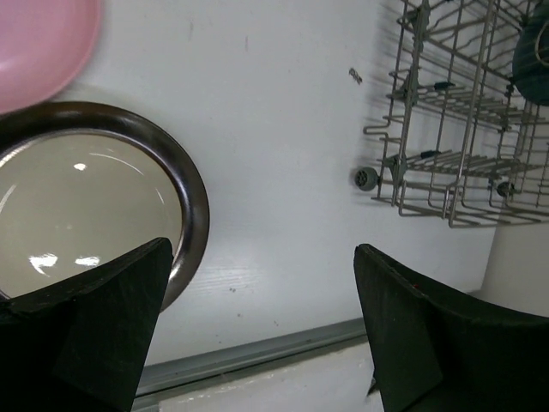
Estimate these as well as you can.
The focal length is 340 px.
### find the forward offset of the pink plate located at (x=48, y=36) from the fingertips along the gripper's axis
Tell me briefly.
Approximately 19.9 centimetres.

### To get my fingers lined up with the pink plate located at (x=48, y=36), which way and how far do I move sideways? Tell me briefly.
Roughly 18.1 centimetres left.

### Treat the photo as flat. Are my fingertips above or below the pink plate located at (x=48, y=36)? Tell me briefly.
The fingertips appear below the pink plate located at (x=48, y=36) in the photo.

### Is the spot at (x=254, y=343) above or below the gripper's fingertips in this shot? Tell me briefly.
The spot at (x=254, y=343) appears below the gripper's fingertips in the shot.

